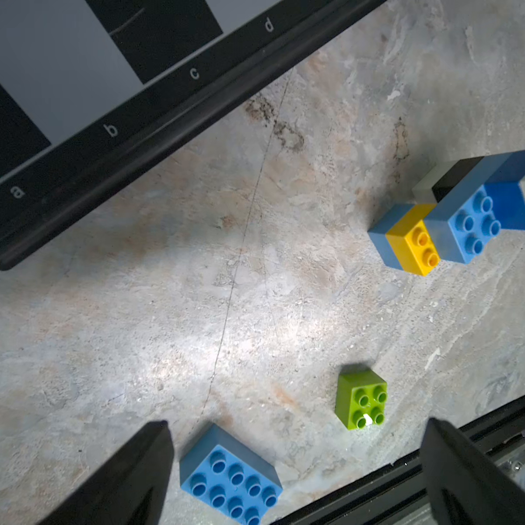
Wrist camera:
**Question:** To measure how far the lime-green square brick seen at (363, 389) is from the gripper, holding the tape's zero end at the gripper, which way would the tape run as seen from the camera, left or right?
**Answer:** right

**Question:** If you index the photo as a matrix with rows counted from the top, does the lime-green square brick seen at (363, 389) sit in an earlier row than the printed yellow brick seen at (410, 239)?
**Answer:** no

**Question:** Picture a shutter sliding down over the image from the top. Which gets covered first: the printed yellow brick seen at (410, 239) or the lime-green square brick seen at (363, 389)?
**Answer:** the printed yellow brick

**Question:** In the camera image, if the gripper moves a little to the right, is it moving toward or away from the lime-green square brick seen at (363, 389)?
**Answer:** toward

